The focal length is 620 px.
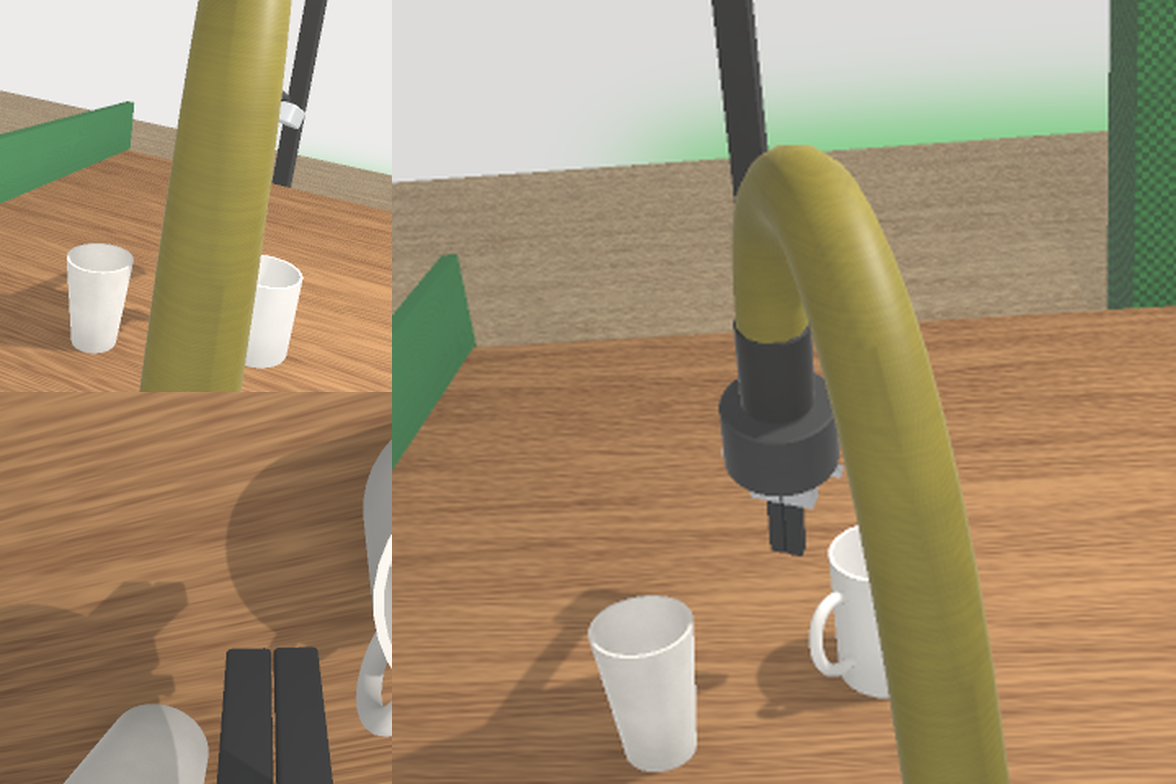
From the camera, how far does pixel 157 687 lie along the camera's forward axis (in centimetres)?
32.5

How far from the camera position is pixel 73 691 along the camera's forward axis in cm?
33.7

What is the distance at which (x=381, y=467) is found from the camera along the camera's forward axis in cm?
23.4

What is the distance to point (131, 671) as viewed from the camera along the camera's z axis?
325mm

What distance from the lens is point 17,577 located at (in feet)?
1.047

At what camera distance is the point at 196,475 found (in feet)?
0.917

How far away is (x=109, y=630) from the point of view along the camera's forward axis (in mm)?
319
